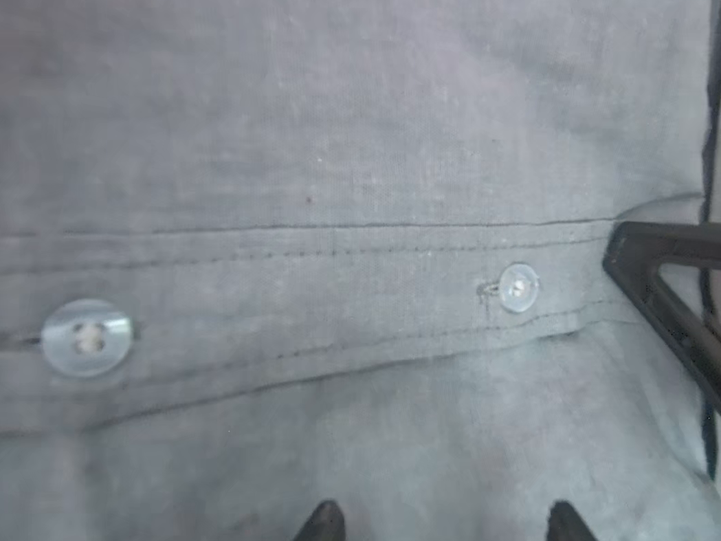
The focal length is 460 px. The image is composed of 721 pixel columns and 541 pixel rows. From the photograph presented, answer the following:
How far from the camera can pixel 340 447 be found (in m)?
0.10

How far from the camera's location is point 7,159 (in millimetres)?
92

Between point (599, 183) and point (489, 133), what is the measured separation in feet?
0.12

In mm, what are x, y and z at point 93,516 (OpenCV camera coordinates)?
(-47, 41, 94)

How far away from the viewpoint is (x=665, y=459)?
121 mm

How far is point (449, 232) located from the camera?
0.11m

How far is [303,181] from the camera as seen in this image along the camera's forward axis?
101 mm

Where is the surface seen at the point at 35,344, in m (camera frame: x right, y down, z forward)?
(-0.055, 0.012, 0.092)

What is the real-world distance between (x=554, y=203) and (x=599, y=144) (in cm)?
2.1

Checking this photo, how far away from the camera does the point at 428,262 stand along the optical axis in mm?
107

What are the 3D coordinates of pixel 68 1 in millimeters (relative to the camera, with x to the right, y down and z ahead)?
(-51, -45, 92)

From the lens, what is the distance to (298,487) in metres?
0.10

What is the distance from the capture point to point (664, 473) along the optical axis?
0.12 meters

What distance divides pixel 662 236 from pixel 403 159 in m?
0.07

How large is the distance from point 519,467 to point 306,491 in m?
0.05

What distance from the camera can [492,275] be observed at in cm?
11.1

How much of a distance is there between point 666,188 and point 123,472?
15.0cm

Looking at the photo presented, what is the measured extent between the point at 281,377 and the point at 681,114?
5.12 inches
